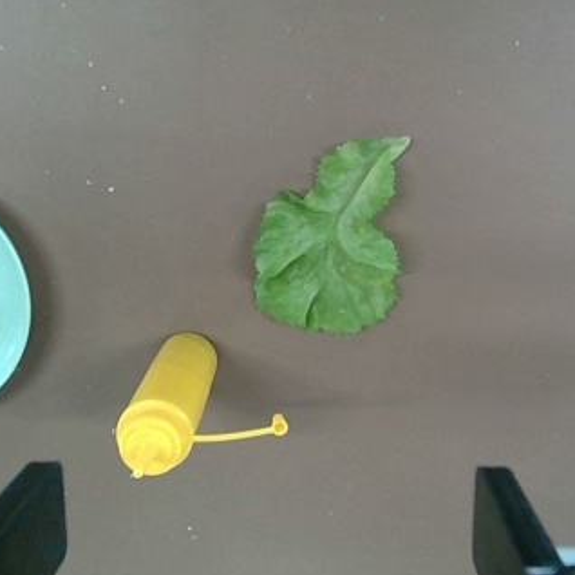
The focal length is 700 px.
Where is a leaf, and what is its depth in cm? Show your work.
Location: (324, 261)
Opposite edges: (321, 330), (336, 148)
Span in pixels = √((336 − 321)² + (330 − 148)²) = 183 px
True span ≈ 14.4 cm
Distance = focal length × true span / span in pixels = 700 × 14.4 / 183 = 55.1 cm
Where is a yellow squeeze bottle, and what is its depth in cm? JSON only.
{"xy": [160, 424], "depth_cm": 42.1}
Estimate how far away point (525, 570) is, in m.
0.11
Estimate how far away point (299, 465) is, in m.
0.58
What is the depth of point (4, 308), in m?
0.55
